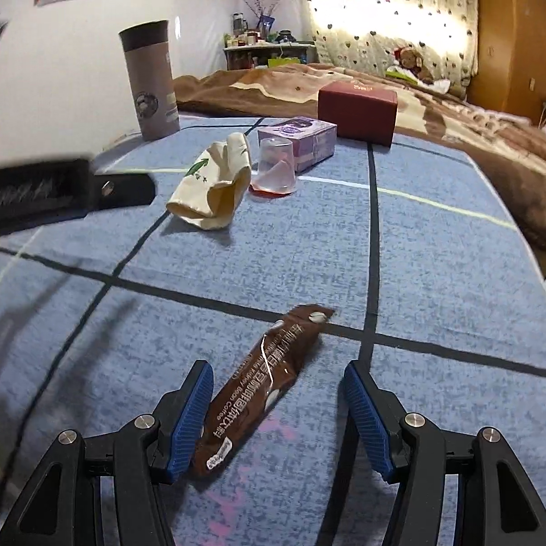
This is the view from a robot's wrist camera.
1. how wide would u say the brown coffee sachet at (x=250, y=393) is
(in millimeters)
21
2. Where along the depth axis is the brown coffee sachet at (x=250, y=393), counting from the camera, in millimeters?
108
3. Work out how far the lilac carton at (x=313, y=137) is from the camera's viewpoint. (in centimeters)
22.5
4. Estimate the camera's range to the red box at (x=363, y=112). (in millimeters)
270
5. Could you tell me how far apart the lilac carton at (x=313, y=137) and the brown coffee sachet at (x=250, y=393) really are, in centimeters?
22.6
